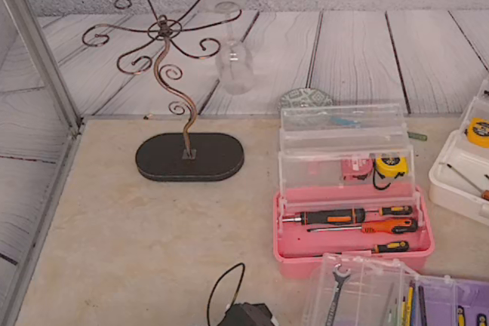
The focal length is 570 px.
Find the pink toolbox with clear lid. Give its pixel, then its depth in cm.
(346, 184), 102.9 cm
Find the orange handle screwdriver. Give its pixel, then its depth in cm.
(375, 226), 103.5 cm
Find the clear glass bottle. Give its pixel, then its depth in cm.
(235, 64), 106.0 cm
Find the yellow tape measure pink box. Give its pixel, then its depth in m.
(399, 167), 1.026 m
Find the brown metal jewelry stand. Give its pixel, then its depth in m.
(183, 157), 1.144 m
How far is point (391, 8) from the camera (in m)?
1.077
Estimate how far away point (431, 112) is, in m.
1.268
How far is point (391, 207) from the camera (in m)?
1.060
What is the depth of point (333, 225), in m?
1.040
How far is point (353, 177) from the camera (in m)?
1.026
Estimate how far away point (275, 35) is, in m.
1.121
